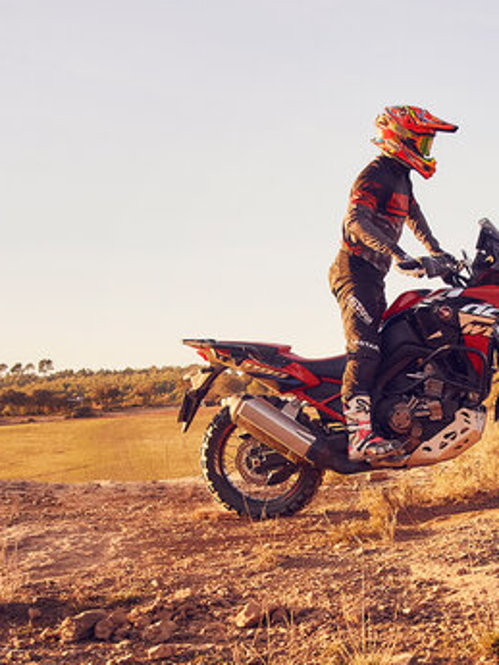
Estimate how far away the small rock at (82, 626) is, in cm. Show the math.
Opposite edges: (58, 629), (105, 617)
Real size: about 25.8 cm
Size in pixels = sqrt((105 - 58)^2 + (629 - 617)^2) = 49 px
Focal length: about 730 px
Depth = focal length * real size / size in pixels = 730 * 25.8 / 49 = 384.4 cm
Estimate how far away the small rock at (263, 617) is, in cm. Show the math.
Opposite edges: (233, 619), (286, 609)
Real size: about 27.9 cm
Size in pixels = sqrt((286 - 233)^2 + (619 - 609)^2) = 54 px
Depth = focal length * real size / size in pixels = 730 * 27.9 / 54 = 377.2 cm
